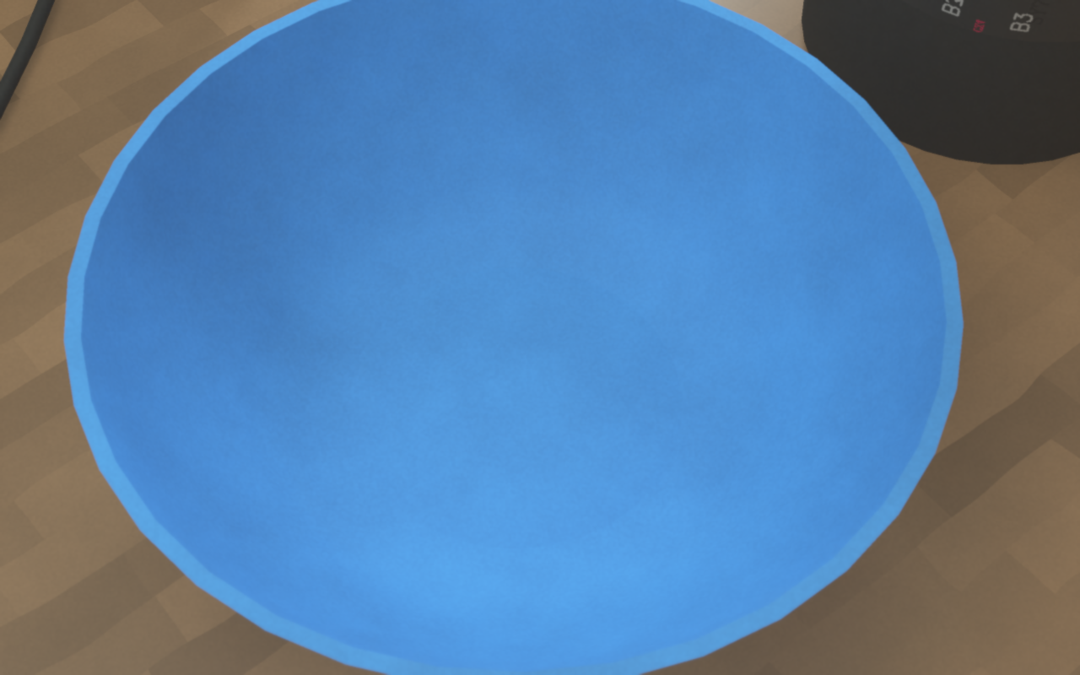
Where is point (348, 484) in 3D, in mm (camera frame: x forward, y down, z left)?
(317, 30, 38)

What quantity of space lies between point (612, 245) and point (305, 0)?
112mm

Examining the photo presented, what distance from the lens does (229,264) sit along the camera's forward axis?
327 millimetres

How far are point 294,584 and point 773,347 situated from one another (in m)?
0.111

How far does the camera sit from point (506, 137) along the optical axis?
1.157ft

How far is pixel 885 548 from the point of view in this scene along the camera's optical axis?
1.035 feet

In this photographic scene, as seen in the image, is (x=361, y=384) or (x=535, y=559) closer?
(x=535, y=559)

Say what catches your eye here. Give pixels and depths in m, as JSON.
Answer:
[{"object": "bowl", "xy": [513, 331], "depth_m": 0.340}]

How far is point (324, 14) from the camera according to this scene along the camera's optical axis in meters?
0.332

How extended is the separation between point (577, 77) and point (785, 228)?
0.189 feet

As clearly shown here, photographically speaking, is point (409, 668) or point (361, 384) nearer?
point (409, 668)

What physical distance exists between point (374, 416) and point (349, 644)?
80mm

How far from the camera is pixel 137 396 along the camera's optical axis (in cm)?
29.3

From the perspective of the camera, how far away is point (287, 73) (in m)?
0.333

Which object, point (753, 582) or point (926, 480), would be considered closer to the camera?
point (753, 582)

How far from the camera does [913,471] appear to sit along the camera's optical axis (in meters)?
0.269

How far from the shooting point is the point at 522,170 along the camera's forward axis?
354 millimetres

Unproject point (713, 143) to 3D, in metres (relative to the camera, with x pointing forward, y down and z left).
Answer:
(0.342, -0.042, -0.037)
